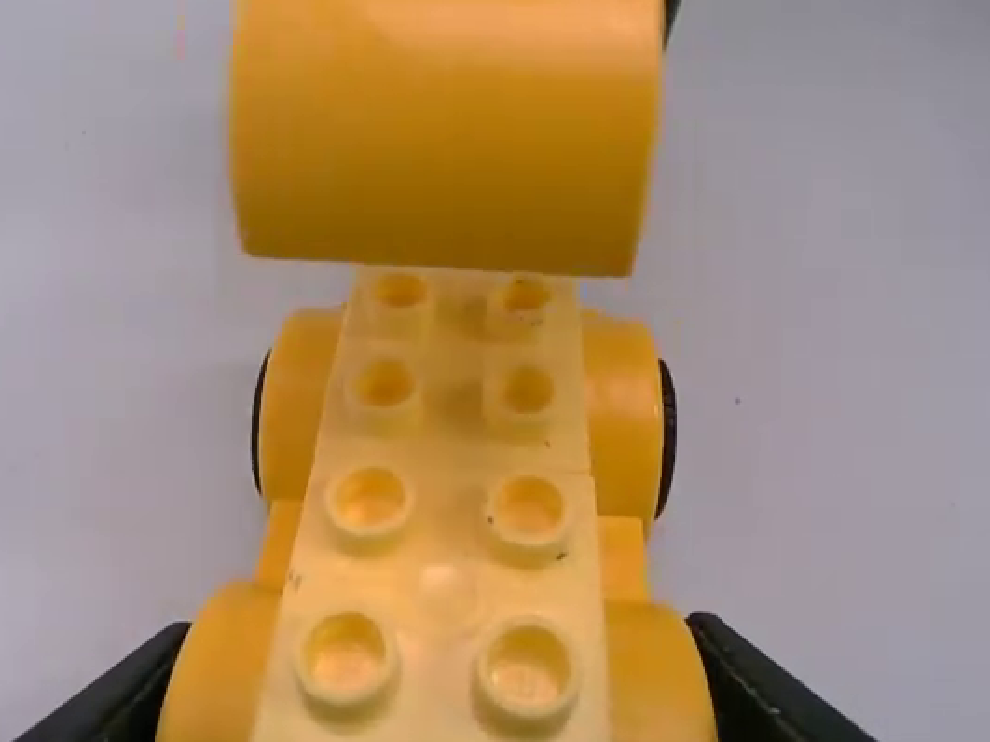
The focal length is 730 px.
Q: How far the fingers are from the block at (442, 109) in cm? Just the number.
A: 7
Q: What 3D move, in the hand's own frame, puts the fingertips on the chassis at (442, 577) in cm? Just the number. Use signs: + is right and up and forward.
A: [0, 2, -1]
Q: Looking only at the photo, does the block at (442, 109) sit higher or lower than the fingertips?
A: higher
